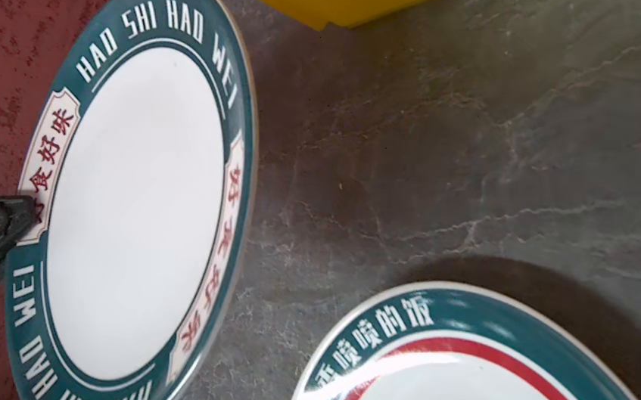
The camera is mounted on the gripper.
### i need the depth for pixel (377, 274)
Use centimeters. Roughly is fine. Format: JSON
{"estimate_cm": 26}

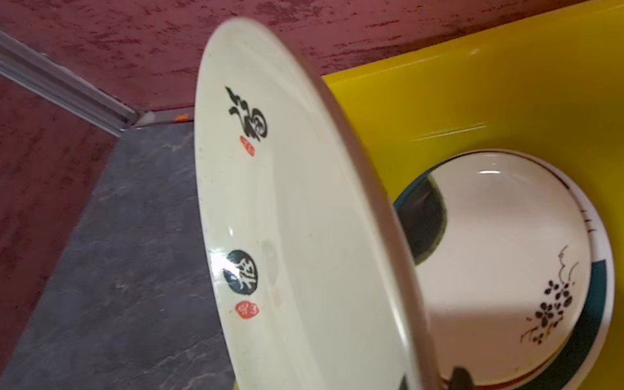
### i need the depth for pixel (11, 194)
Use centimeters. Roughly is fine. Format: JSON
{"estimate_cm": 70}

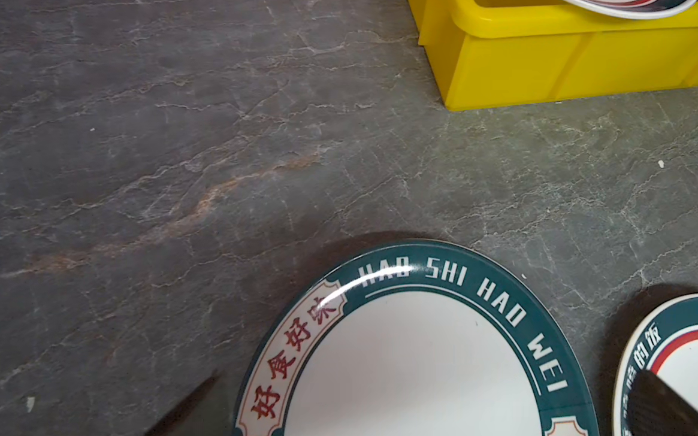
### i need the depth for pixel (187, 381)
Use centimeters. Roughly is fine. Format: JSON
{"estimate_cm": 24}

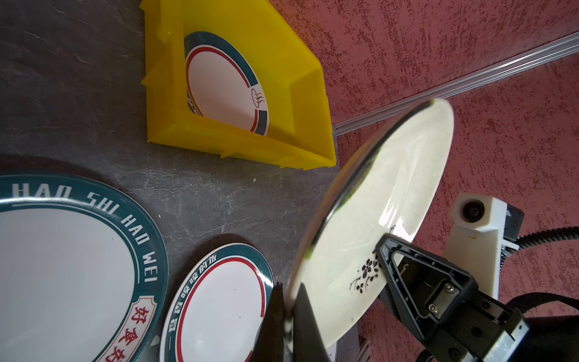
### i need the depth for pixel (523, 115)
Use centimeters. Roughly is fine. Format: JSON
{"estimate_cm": 56}

